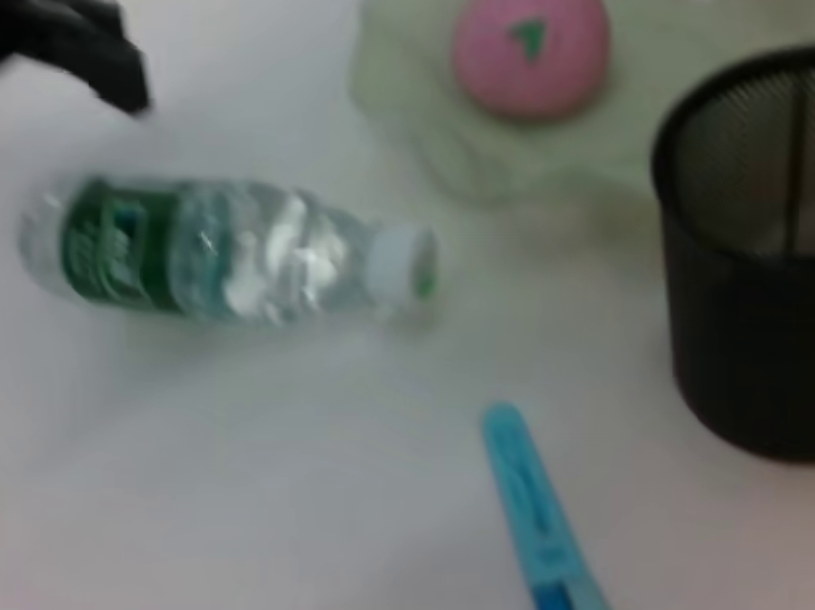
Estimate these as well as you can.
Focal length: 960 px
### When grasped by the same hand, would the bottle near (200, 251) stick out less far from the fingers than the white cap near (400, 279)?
No.

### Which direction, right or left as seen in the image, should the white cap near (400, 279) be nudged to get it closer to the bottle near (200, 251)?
Left.

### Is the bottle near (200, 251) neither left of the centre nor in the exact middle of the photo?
No.

